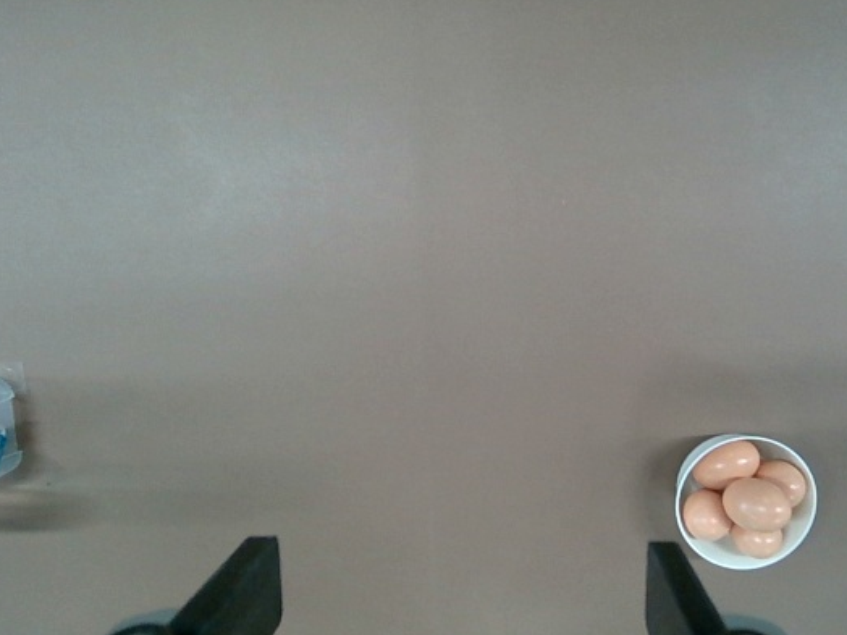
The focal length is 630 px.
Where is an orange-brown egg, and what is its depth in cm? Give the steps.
Location: (705, 517)
Opposite edges: (695, 493), (715, 539)
Apparent size = sqrt((715 - 695)^2 + (539 - 493)^2) = 50 px
True size ≈ 4.0 cm
Depth = focal length * true size / apparent size = 630 * 4.0 / 50 = 50.4 cm
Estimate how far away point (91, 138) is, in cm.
54.5
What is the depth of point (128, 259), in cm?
55.9
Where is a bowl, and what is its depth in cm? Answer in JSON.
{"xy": [720, 551], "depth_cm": 53.9}
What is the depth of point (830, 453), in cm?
56.8
